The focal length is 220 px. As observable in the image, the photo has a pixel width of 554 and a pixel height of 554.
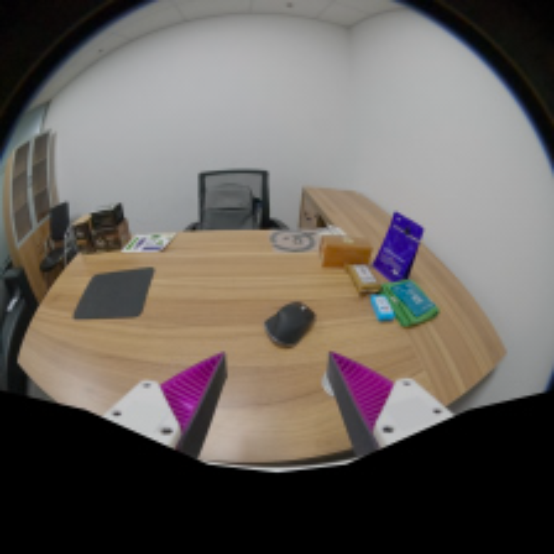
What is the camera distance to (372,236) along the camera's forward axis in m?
0.870

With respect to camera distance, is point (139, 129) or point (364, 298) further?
point (139, 129)

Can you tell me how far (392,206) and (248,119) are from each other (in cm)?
127.4

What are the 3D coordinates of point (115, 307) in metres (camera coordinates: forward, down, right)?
(0.437, 0.082, -0.420)

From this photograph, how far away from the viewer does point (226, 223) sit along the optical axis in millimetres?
1127

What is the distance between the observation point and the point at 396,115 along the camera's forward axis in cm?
87.6

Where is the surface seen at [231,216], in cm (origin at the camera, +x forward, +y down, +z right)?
(113.0, -32.5, -25.1)

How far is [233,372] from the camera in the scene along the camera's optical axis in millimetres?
358

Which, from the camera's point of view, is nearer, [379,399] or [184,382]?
[379,399]

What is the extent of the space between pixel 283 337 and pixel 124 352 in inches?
13.31

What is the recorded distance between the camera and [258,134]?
4.872 ft

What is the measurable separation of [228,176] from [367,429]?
1.348 m

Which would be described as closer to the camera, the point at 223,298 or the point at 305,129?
the point at 223,298

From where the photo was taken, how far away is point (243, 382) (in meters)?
0.343

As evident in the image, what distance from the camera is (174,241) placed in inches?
28.75

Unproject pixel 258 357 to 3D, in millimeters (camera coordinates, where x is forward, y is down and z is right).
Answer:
(389, 153, -36)

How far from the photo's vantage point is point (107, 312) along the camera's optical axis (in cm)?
42.0

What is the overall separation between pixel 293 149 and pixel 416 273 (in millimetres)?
1442

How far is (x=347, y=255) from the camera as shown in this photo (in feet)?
2.048

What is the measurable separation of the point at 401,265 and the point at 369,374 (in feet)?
1.840

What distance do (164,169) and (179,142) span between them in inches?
11.01

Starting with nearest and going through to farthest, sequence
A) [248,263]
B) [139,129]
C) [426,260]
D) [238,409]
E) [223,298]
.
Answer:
1. [238,409]
2. [223,298]
3. [248,263]
4. [426,260]
5. [139,129]

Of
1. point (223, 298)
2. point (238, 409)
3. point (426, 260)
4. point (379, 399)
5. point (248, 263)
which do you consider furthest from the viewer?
point (426, 260)
